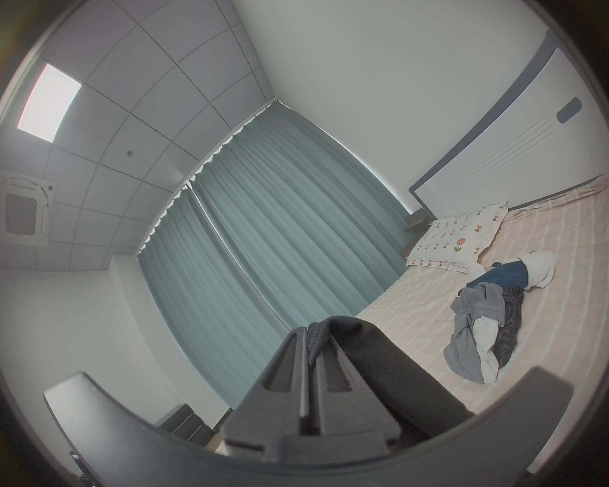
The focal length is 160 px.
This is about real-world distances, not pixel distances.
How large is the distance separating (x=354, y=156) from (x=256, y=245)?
4.589ft

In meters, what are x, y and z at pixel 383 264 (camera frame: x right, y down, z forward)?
(0.770, 0.202, 1.495)

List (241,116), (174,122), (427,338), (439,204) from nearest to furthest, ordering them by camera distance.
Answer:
1. (427,338)
2. (439,204)
3. (174,122)
4. (241,116)

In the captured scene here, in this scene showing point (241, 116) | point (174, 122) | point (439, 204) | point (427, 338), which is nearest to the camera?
point (427, 338)

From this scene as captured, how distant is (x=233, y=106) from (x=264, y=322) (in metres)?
2.547

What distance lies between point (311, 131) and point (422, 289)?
1900 mm

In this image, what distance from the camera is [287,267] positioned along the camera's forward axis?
1632mm

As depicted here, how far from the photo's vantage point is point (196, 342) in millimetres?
1760

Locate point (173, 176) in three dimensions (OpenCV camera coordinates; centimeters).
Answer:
(-171.7, -88.5, 171.5)

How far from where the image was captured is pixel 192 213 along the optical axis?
1876mm

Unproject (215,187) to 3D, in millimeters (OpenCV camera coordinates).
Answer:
(-1098, -700, 1842)

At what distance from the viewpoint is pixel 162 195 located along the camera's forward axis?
178.8cm

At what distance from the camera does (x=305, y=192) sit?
165.5 cm

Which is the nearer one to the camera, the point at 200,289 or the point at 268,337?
the point at 268,337

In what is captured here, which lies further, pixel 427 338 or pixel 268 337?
pixel 268 337

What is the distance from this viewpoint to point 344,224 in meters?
1.576

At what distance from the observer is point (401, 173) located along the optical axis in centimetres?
116.7

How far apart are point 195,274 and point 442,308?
91.02 inches

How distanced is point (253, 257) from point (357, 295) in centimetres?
112.4

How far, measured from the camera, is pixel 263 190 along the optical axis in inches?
68.13

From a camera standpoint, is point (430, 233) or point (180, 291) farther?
point (180, 291)

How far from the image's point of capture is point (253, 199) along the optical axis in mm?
1740

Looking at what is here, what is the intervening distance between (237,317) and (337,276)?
47.26 inches
